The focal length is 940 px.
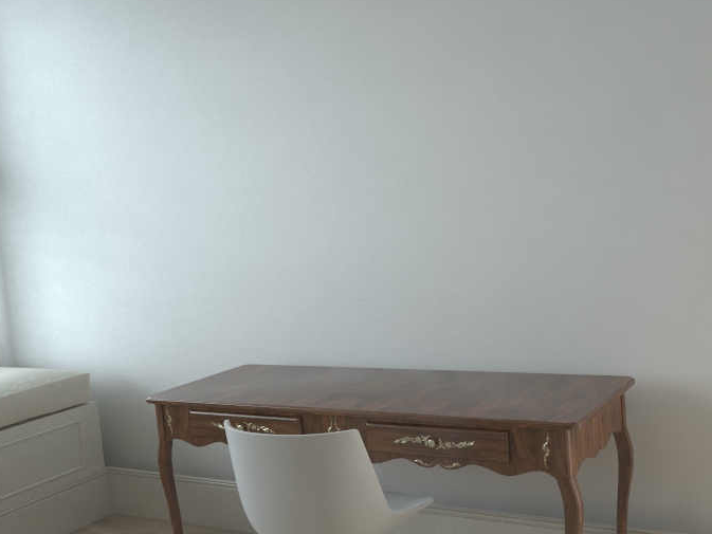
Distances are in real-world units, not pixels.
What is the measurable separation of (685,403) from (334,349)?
1218 mm

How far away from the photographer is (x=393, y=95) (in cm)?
314

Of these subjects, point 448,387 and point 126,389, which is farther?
point 126,389

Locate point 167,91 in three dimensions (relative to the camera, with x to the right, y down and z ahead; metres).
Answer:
(-0.73, -0.68, 3.64)

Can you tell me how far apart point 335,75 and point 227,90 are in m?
0.47

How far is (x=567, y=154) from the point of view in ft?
9.36

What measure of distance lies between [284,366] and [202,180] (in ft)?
2.63

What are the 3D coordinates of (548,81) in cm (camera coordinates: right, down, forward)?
(58, -56, 286)

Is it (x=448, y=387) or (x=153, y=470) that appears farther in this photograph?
(x=153, y=470)

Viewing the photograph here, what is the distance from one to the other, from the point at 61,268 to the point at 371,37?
1.79m

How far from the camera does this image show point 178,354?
377 centimetres

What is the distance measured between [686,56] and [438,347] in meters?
1.19

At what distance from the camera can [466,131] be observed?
9.90 ft

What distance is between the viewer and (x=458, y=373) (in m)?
2.97

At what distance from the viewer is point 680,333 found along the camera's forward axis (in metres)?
2.74

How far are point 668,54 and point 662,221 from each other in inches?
18.6

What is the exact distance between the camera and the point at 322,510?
2227mm

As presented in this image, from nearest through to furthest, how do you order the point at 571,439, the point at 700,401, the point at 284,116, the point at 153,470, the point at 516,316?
the point at 571,439 → the point at 700,401 → the point at 516,316 → the point at 284,116 → the point at 153,470

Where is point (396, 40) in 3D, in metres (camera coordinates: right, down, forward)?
(0.13, -0.74, 3.11)

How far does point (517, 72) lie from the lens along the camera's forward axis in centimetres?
291

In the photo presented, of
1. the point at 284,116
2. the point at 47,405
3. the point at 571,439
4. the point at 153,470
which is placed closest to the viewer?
the point at 571,439

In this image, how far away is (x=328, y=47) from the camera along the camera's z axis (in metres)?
3.24

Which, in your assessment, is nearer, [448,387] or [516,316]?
[448,387]
